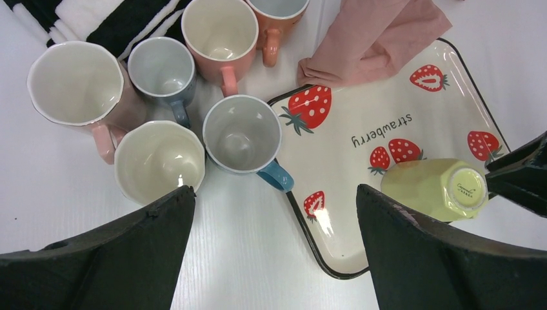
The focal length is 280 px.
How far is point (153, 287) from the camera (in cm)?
9.9
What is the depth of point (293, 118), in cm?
39.9
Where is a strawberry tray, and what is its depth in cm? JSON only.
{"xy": [413, 116], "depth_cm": 43.0}
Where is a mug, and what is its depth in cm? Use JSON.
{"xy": [242, 125], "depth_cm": 35.9}
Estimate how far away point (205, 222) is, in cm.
36.2
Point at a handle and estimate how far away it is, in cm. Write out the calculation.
Position in the image: (274, 174)
Opposite edges: (265, 167), (291, 189)
Size in pixels = √((291 - 265)² + (189 - 167)²) = 34 px
Real size ≈ 3.7 cm
Distance = focal length × real size / size in pixels = 280 × 3.7 / 34 = 30.5 cm
